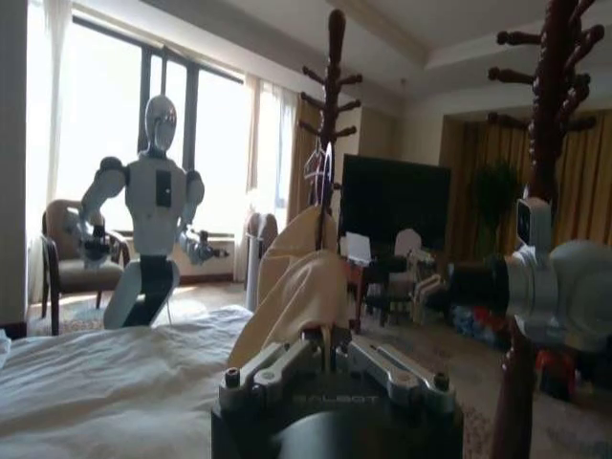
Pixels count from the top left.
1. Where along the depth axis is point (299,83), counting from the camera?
435.4 cm
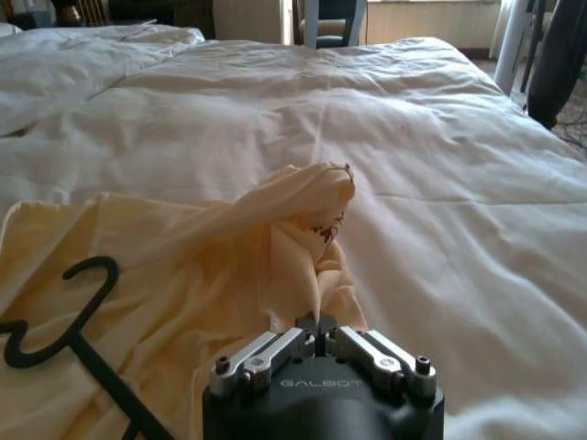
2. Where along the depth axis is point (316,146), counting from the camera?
49.0 cm
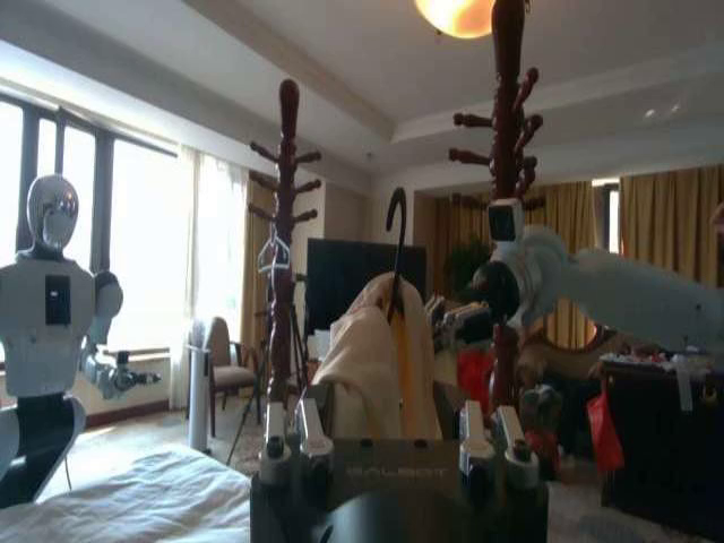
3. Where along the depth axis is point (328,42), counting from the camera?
301.8 cm
